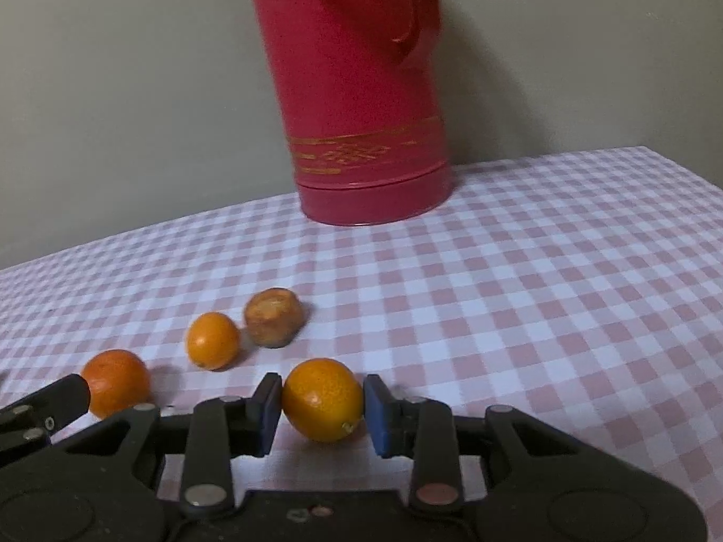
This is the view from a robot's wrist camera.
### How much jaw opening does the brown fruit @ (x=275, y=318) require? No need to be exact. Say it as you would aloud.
Thirty-four millimetres.

